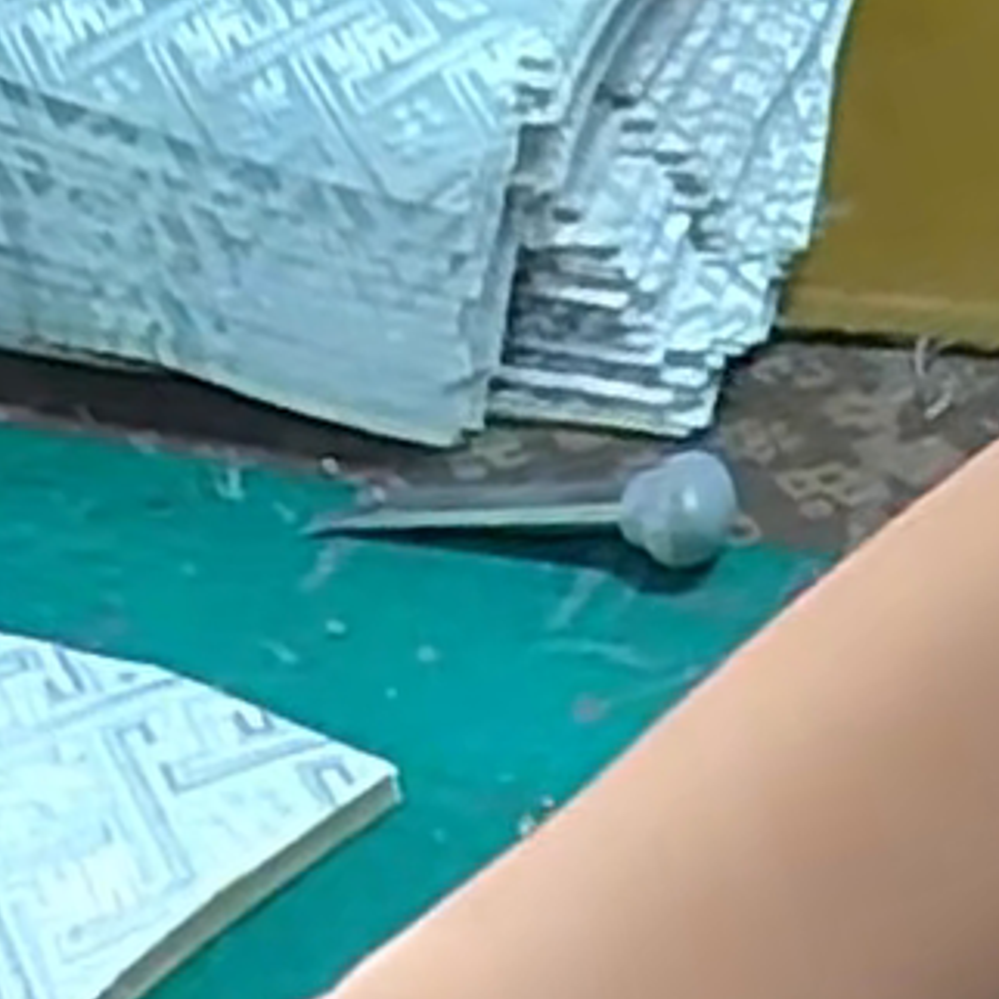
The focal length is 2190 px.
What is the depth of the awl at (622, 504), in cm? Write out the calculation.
Endpoints: (316, 531), (729, 468)
Actual size ≈ 10.1 cm
Apparent size = √((729 - 316)² + (531 - 468)²) = 418 px
Depth = focal length · actual size / apparent size = 2190 · 10.1 / 418 = 52.9 cm
